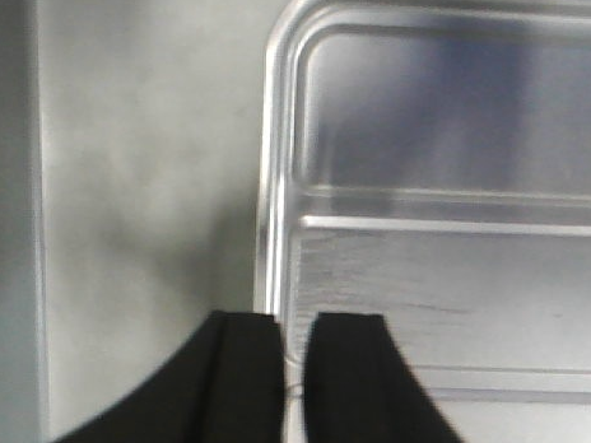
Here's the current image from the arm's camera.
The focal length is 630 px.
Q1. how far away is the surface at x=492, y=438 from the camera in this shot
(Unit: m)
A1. 0.170 m

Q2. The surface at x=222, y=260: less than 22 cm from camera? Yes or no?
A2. yes

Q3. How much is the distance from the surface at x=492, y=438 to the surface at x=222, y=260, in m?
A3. 0.086 m

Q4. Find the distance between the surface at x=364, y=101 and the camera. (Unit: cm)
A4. 14.9 cm

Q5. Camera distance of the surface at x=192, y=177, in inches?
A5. 6.1 in

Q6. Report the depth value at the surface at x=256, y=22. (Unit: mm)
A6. 147 mm

